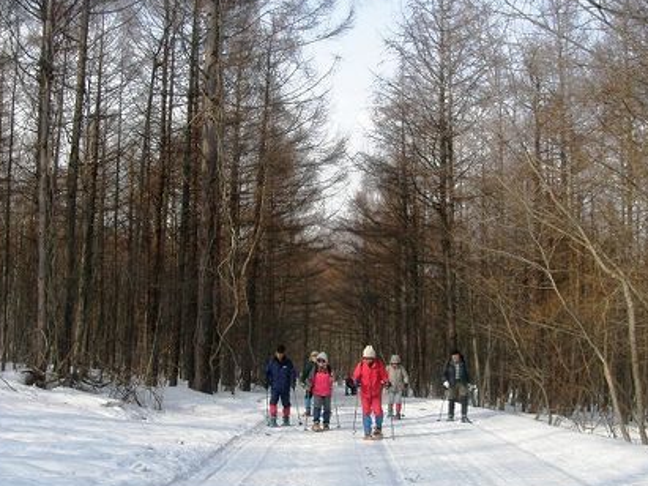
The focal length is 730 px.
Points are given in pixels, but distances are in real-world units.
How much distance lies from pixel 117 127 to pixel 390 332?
20175 millimetres

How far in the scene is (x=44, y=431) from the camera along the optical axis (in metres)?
10.2

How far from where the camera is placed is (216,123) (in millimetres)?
20554

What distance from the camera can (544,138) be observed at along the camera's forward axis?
51.7ft

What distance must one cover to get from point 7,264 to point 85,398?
1971cm

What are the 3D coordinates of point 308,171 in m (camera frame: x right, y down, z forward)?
(-0.57, -2.66, 27.56)

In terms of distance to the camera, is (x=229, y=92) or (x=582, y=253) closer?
(x=582, y=253)

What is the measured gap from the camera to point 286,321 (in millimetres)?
46082

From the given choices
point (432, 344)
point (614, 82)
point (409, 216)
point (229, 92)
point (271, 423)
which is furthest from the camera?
point (432, 344)

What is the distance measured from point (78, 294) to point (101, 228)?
4701 millimetres

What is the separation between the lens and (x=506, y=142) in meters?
14.6

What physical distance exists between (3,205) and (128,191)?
205 inches

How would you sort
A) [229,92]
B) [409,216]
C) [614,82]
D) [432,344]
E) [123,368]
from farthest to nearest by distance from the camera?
[432,344] > [409,216] > [229,92] > [123,368] > [614,82]

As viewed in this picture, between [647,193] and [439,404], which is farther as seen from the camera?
[439,404]

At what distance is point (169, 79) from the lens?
26882 millimetres

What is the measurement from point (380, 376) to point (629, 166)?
6.06 metres

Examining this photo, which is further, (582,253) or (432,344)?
(432,344)

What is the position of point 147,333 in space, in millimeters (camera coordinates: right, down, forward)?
(-5490, 2842, 23000)

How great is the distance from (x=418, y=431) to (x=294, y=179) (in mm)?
14877

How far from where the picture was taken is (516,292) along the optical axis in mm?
23351

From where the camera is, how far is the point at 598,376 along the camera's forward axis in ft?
83.1

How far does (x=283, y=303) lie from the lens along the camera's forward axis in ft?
126

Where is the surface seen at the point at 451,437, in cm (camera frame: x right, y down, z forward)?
(239, 365, 1341)
